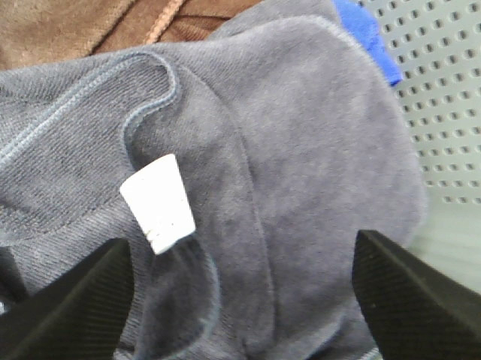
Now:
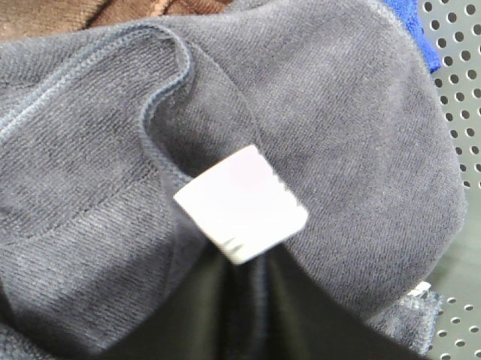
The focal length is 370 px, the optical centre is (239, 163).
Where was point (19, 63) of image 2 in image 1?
[36, 84]
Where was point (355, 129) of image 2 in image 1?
[324, 136]
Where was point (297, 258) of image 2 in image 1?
[278, 249]
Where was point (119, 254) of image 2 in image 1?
hidden
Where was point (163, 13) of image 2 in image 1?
[157, 40]
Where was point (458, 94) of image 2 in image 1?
[417, 103]
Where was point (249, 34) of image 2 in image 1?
[231, 57]
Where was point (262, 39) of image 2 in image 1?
[242, 61]
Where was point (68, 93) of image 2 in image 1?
[77, 109]
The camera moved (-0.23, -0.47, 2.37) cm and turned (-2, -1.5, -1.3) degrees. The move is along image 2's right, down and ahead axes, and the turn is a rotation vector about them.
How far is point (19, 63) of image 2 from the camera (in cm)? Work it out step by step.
Match in image 1: (36, 84)
Lens distortion: small
Corrected for the turn = (36, 84) rotated by (2, 1.5, 1.3) degrees = (49, 67)
Disparity in x = 49 - 19 = 30 px
Pixels from centre = 49 - 239 = -190 px
Depth = (focal length * move right - pixels from centre * move ahead) / disparity = (370 * (-0.23) - (-190) * 2.37) / 30 = (-85.1 - (-450.3)) / 30 = 365.2 / 30 = 12.2 cm
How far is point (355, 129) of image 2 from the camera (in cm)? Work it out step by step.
Match in image 1: (324, 136)
Lens distortion: small
Corrected for the turn = (324, 136) rotated by (2, 1.5, 1.3) degrees = (335, 125)
Disparity in x = 335 - 355 = -20 px
Pixels from centre = 335 - 239 = 96 px
Depth = (focal length * move right - pixels from centre * move ahead) / disparity = (370 * (-0.23) - 96 * 2.37) / (-20) = (-85.1 - 227.52) / (-20) = -312.62 / (-20) = 15.6 cm
